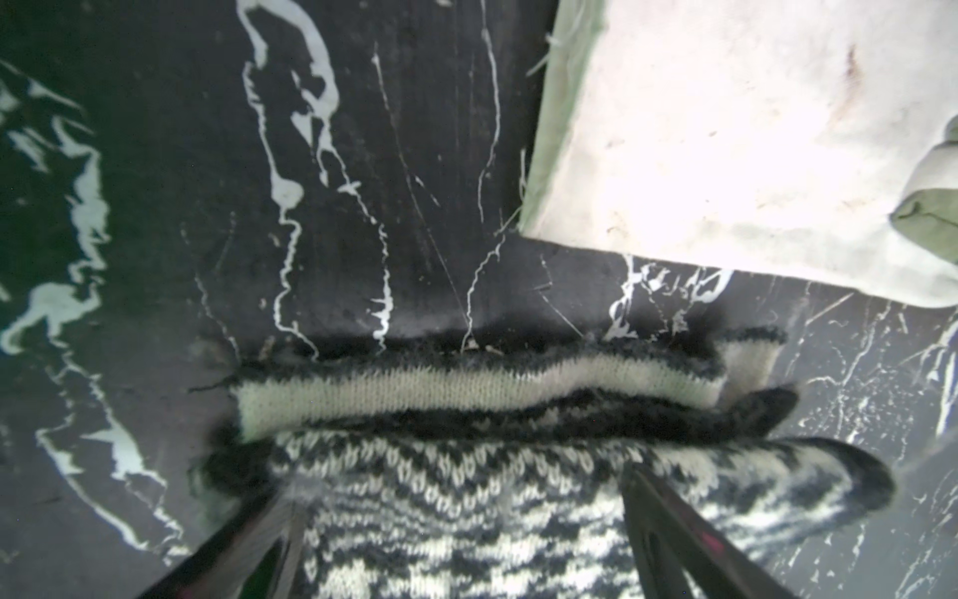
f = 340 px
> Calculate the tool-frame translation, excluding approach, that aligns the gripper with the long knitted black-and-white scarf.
Move 0.5 cm to the left and 1.4 cm up to align with the long knitted black-and-white scarf.
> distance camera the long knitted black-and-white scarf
That's 8.5 cm.
